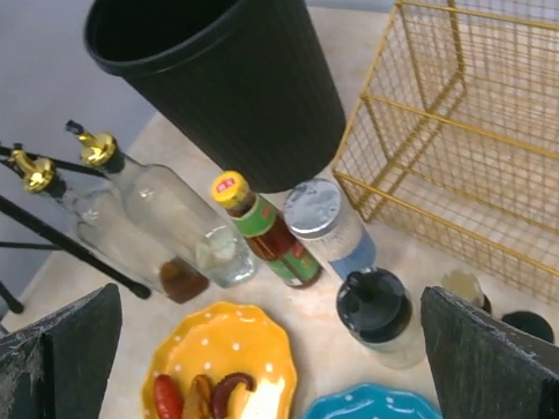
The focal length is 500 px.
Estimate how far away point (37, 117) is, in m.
0.776
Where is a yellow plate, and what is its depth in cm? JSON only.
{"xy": [226, 341], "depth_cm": 58.6}
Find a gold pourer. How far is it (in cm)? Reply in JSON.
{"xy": [97, 142], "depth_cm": 43.1}
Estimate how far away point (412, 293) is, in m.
0.528
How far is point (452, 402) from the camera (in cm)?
12.3
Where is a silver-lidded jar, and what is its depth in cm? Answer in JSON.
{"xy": [325, 223], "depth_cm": 43.5}
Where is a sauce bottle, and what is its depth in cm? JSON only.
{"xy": [277, 248], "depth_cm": 51.0}
